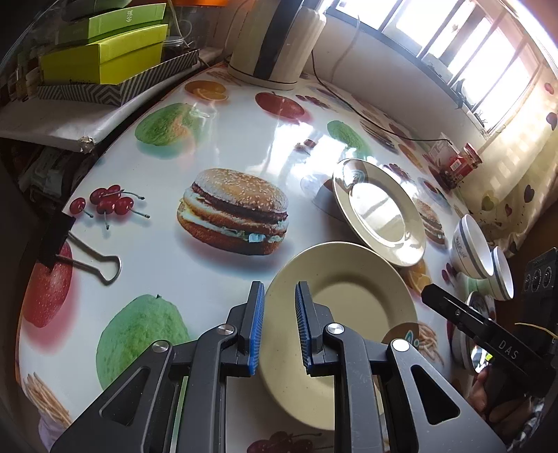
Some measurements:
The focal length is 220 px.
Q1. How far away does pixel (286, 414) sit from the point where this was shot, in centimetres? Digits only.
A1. 11.2

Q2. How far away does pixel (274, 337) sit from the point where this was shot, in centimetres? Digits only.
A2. 12.3

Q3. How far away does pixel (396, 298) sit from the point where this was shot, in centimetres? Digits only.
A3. 16.4

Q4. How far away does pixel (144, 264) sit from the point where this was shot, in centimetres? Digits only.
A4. 13.2

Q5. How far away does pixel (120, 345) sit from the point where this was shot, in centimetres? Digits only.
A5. 10.0

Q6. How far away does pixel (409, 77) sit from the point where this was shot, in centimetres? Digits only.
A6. 40.5

